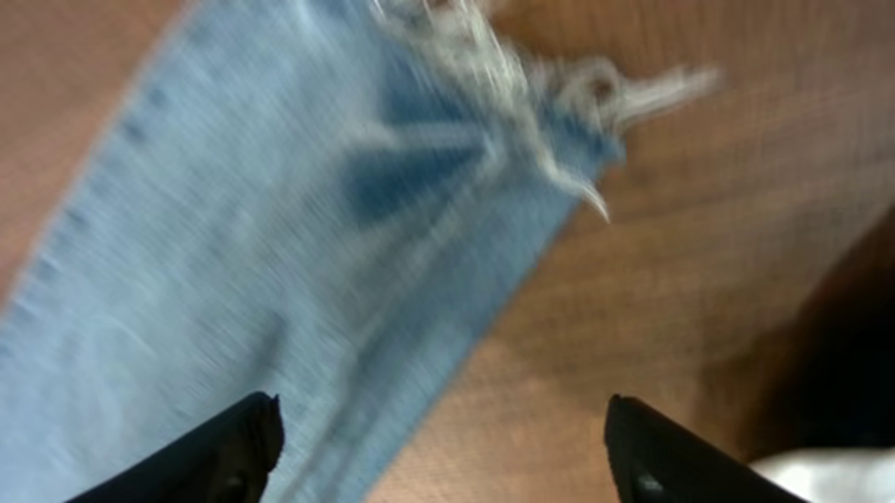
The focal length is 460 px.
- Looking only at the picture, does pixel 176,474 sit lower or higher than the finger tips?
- lower
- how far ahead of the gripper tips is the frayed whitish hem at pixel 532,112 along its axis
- 57 mm
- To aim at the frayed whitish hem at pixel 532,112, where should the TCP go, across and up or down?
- 24 mm to the right, then 54 mm up
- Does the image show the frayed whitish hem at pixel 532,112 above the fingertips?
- yes
